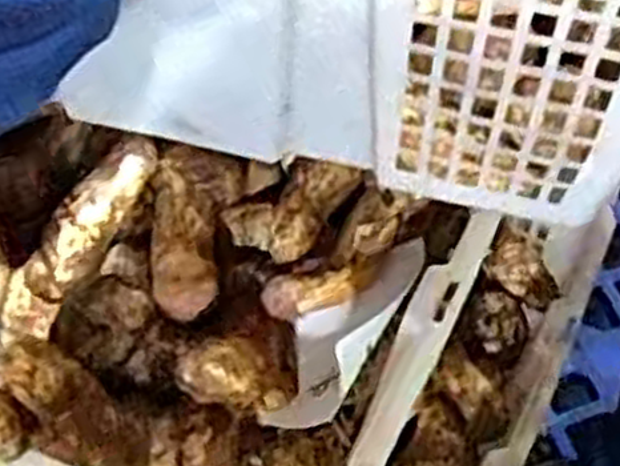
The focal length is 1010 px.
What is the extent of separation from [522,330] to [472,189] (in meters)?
0.247

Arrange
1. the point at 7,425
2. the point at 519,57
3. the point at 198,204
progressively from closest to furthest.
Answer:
the point at 519,57
the point at 7,425
the point at 198,204

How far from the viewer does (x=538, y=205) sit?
463 mm

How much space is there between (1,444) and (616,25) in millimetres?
335

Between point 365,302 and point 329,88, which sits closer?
point 329,88

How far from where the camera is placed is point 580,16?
363mm

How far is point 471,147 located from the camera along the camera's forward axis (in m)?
0.442

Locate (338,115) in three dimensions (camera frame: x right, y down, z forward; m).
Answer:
(0.013, -0.053, 0.455)

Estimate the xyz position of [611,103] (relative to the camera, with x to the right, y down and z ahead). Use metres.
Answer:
(0.119, -0.051, 0.397)

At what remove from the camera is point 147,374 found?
530 millimetres

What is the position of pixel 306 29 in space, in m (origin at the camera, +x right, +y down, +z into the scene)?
(-0.001, -0.081, 0.410)

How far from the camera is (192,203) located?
1.840 feet

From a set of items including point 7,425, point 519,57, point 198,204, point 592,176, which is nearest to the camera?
point 519,57

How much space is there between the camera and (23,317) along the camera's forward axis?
0.556 m

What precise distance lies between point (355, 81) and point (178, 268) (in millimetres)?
157

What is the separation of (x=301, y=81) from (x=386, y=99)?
0.038 meters

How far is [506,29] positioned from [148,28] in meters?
0.152

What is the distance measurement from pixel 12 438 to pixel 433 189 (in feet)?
0.768

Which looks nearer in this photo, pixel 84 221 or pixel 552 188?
pixel 552 188

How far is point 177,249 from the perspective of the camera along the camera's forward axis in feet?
1.779

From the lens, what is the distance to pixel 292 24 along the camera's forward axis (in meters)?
0.409

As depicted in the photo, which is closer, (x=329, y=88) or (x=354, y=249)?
(x=329, y=88)

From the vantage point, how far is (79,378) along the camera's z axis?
0.486 meters
